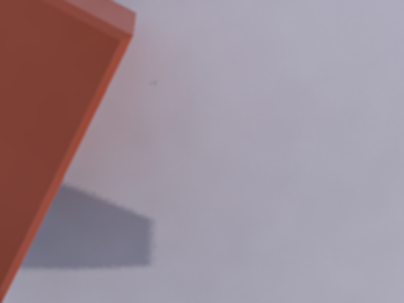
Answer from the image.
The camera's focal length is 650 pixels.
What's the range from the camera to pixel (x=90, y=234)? Pixel (x=90, y=234) sits about 15.8 centimetres away.
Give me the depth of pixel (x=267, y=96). About 15.3 centimetres.
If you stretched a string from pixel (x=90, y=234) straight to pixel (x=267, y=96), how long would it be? Looks like 5.4 centimetres.
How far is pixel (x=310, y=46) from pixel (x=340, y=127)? The distance is about 2.1 centimetres.
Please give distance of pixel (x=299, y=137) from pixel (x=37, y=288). 7.5 centimetres or so.
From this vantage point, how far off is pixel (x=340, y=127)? 15.6 centimetres from the camera.
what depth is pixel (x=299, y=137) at The depth is 15.6 centimetres.
